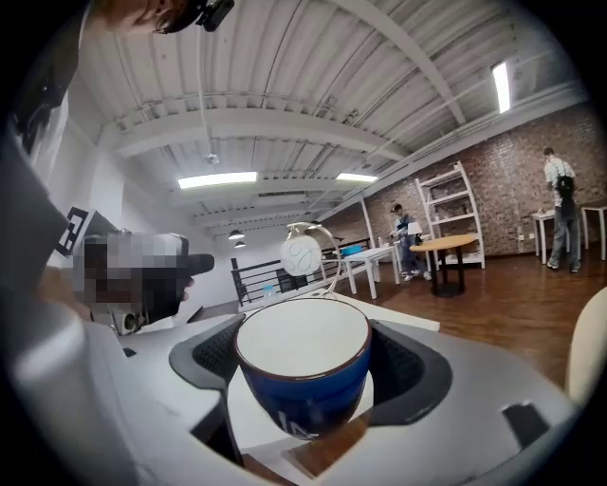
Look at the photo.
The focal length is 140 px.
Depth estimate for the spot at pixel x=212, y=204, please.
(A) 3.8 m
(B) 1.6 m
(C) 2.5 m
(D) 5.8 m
A
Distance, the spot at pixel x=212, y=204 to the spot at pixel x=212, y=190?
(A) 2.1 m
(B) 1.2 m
B
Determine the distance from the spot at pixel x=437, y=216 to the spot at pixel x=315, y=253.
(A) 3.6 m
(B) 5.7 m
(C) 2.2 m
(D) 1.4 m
A
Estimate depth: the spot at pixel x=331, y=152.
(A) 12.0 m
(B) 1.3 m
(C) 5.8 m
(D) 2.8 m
D
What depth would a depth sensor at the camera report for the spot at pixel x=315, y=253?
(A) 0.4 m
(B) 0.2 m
A
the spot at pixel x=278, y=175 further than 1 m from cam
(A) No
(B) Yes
B
